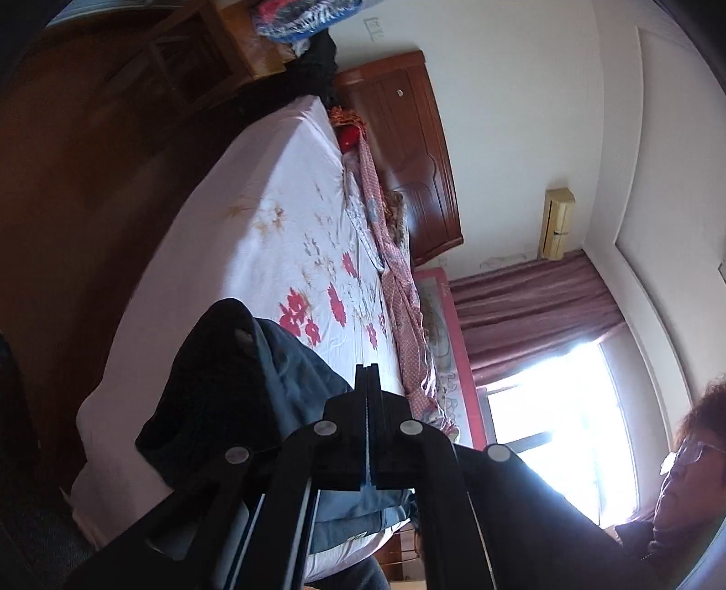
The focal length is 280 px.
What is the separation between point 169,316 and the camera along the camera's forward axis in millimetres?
247

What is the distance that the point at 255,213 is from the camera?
1.170ft

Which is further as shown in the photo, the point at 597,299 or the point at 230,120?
the point at 597,299

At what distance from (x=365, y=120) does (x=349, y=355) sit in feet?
5.139

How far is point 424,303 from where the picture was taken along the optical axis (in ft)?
7.525

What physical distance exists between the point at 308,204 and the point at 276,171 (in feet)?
0.488

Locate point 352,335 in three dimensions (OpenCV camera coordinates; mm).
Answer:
(-26, 98, 668)

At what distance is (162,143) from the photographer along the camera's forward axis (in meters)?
0.690

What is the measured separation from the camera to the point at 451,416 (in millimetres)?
1679

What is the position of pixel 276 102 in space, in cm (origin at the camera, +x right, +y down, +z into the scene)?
(-40.6, -90.8, 104.8)

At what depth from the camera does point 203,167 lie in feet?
3.023

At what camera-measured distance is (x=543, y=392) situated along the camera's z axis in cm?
211.3

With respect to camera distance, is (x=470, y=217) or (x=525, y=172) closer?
(x=525, y=172)

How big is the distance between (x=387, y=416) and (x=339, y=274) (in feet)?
2.046

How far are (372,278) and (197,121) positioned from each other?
1.034 metres

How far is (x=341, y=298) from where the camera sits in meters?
0.661

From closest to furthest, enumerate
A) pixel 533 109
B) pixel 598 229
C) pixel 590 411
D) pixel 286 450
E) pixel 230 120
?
pixel 286 450, pixel 230 120, pixel 533 109, pixel 590 411, pixel 598 229

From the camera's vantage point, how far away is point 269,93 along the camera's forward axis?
1.005m

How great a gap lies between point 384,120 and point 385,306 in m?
1.229

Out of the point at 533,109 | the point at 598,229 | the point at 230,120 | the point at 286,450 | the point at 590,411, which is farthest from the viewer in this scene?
the point at 598,229

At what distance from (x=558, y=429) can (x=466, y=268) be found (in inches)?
75.08

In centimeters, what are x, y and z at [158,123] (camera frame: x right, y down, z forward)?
(-67.9, -57.9, 61.5)

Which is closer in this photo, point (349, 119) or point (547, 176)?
point (349, 119)
